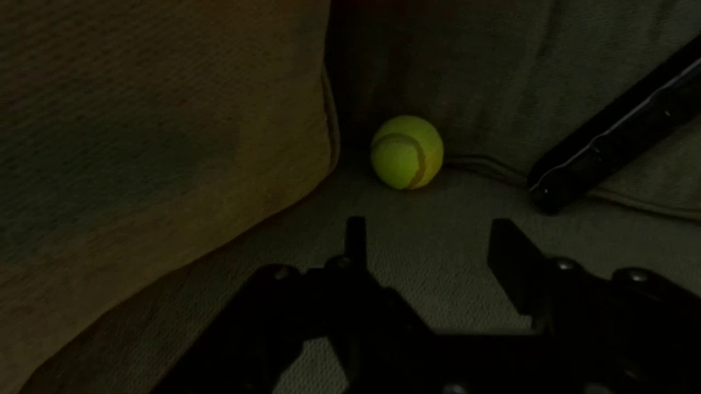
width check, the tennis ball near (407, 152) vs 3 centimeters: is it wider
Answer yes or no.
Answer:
yes
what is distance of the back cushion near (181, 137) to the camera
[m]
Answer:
Around 0.185 meters.
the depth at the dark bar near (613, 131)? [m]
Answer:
About 0.314 meters.
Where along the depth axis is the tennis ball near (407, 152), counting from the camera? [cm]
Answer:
I'd estimate 32.9 centimeters.
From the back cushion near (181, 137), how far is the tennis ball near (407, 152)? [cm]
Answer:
Approximately 19.0 centimeters.
